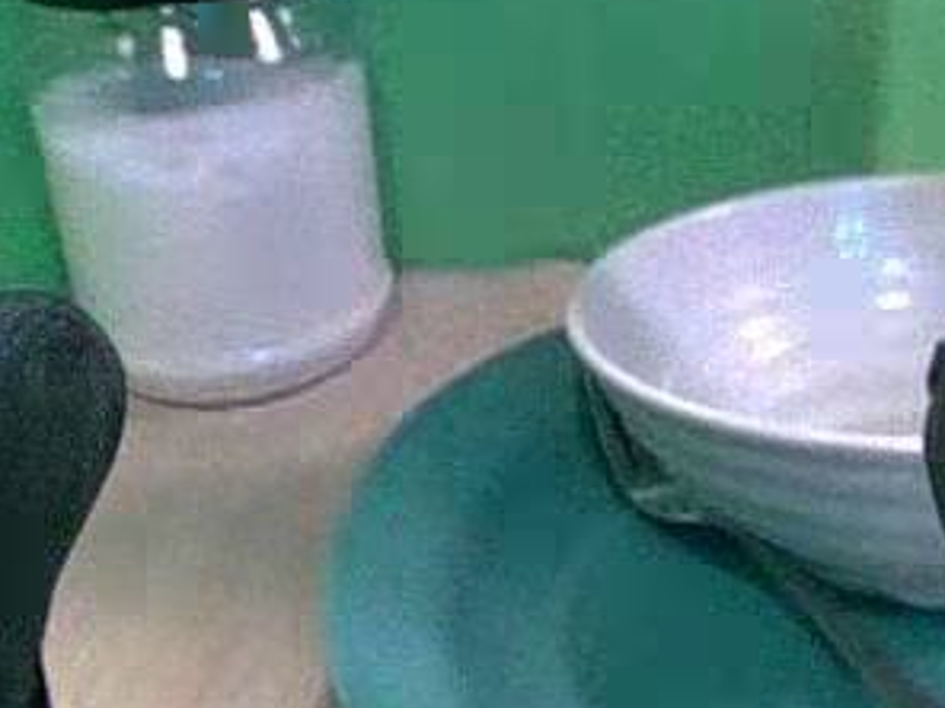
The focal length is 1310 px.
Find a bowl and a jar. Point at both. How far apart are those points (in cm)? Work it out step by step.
Bowl: pixel (761, 330), depth ≈ 33.8 cm
Jar: pixel (199, 84), depth ≈ 37.8 cm
Gap in the image plane ≈ 16.7 cm
Depth gap = 37.8 − 33.8 = 4.0 cm
Total distance = √(gap in the image plane² + depth gap²) = √(16.7² + 4.0²) = 17.2 cm
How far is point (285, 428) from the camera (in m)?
0.40
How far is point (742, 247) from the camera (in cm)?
34.7
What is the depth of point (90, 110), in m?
0.38
